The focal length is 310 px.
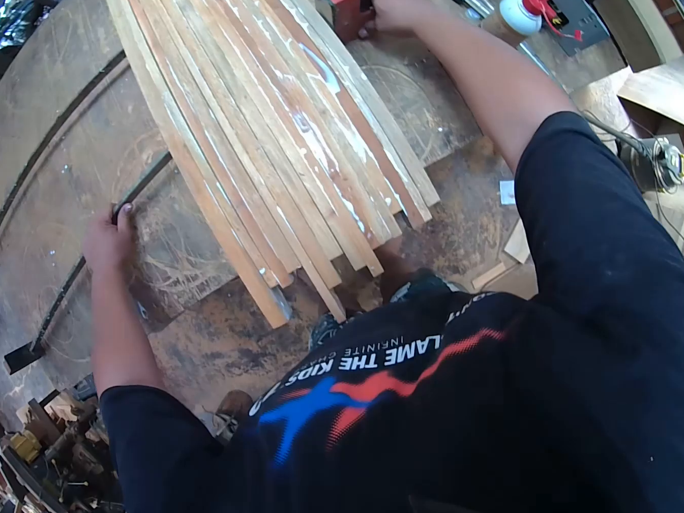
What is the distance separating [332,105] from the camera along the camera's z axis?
1.239 ft

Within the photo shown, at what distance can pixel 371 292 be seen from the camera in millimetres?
1388

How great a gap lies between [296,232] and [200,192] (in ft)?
0.476

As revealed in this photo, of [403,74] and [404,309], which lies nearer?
[404,309]

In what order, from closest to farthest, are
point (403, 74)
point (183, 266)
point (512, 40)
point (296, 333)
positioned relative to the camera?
point (512, 40), point (403, 74), point (183, 266), point (296, 333)

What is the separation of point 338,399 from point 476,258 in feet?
4.271

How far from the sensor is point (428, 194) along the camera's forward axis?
39.6cm

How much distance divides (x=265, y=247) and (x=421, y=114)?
0.327m

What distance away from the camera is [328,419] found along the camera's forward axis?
0.754ft

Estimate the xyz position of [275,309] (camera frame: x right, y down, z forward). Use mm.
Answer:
(-91, 72, 418)

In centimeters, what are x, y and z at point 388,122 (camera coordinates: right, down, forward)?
(6.2, -17.6, 38.2)

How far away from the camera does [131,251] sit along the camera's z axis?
0.494 metres

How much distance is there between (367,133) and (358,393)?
30.7 centimetres

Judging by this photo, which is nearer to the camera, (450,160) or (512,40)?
(512,40)

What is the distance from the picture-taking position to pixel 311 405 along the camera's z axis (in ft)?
0.814

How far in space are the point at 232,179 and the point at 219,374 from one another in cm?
139.6

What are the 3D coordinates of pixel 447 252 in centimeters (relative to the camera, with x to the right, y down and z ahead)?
(48.2, -1.8, 137.9)

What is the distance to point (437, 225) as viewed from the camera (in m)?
1.345

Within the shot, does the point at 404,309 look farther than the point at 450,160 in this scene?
No

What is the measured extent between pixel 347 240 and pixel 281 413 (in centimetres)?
23.5

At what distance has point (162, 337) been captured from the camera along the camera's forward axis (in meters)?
1.453

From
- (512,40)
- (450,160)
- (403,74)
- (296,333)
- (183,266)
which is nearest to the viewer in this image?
(512,40)

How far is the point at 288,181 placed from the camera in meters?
0.395
